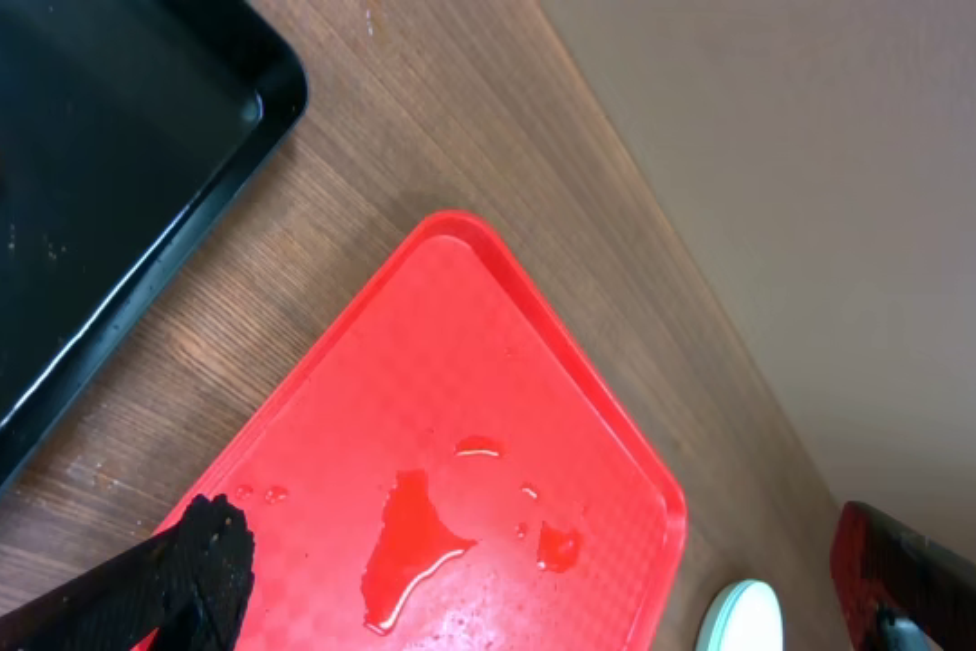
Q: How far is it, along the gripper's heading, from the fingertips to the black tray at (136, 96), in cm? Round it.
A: 21 centimeters
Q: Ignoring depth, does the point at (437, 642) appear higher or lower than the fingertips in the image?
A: lower
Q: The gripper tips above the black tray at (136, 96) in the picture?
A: no
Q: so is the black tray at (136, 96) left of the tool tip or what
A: yes
